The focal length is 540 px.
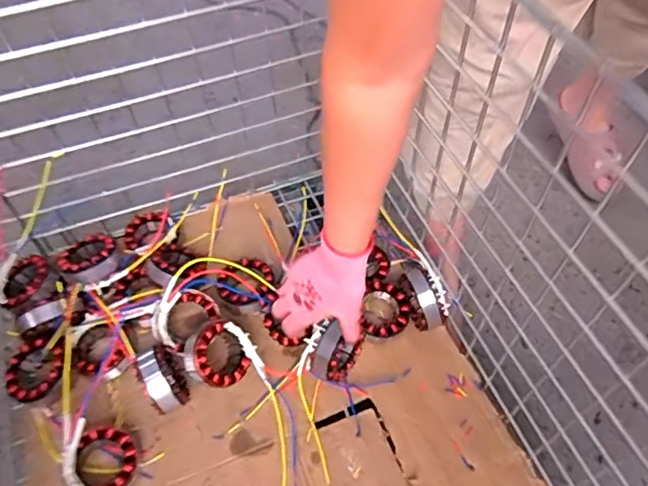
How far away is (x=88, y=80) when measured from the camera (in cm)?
66.5

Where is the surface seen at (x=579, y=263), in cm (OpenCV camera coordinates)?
(21.4, 1.7, 45.8)

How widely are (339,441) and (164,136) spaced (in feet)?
1.579

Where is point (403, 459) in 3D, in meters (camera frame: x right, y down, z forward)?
(0.101, 0.274, 0.688)

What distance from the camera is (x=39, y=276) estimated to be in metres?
0.749

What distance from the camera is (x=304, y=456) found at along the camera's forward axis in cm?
68.4

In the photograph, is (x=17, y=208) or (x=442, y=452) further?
(x=17, y=208)

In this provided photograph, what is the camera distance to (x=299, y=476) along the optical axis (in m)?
0.671

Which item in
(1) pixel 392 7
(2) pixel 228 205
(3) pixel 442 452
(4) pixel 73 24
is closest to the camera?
(1) pixel 392 7

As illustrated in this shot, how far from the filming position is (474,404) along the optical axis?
72.2 cm

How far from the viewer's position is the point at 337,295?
1.813 feet

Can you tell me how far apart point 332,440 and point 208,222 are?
15.55 inches

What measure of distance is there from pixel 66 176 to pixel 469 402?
2.079 ft

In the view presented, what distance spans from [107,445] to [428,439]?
406 millimetres

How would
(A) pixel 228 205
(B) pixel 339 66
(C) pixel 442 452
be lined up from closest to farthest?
1. (B) pixel 339 66
2. (C) pixel 442 452
3. (A) pixel 228 205

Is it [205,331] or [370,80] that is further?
[205,331]

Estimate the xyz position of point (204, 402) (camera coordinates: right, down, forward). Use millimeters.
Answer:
(-160, 213, 724)

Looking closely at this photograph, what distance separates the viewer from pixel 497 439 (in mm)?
690

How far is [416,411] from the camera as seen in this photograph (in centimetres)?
72.5

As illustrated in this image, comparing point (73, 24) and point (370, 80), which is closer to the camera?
point (370, 80)

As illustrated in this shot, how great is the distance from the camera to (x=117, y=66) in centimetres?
66.5

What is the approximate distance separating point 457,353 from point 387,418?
0.445ft

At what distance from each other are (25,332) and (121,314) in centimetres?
12.2
